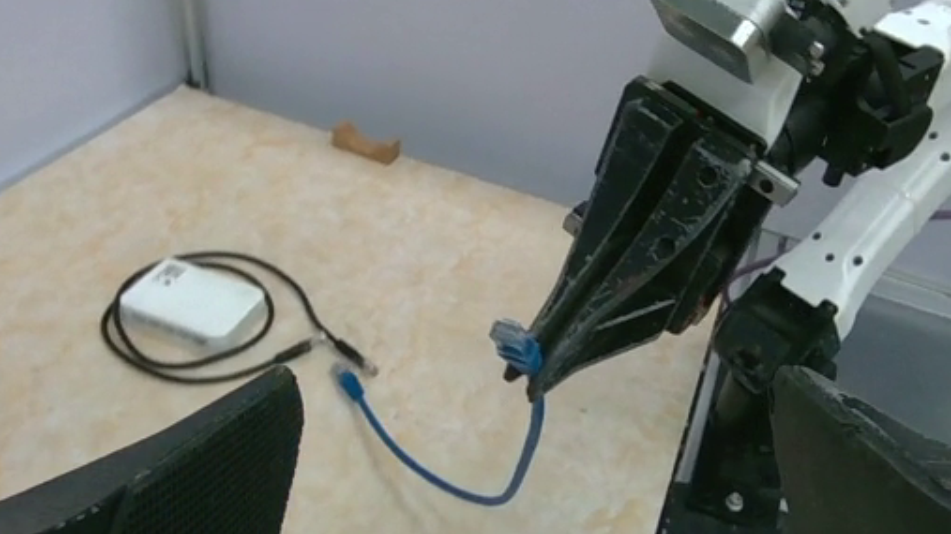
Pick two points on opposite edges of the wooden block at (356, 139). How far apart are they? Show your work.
Real span ≈ 8.4 cm
Edges: (332, 131), (398, 153)
Span in pixels = √((398 − 332)² + (153 − 131)²) = 70 px
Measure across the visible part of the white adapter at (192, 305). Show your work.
Real span ≈ 7.0 cm
Edges: (178, 341), (207, 268)
Span in pixels = √((207 − 178)² + (341 − 268)²) = 79 px
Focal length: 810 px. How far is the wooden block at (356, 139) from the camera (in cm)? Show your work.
Depth = focal length × real span / span in pixels = 810 × 8.4 / 70 = 97.2 cm
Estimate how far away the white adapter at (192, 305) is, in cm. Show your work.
Depth = focal length × real span / span in pixels = 810 × 7.0 / 79 = 71.8 cm
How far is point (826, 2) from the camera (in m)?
0.318
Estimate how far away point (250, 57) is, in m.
1.023
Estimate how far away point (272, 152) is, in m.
0.920
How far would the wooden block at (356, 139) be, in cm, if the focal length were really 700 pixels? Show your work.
Depth = focal length × real span / span in pixels = 700 × 8.4 / 70 = 84.0 cm
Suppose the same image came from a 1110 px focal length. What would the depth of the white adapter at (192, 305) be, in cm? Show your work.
Depth = focal length × real span / span in pixels = 1110 × 7.0 / 79 = 98.4 cm
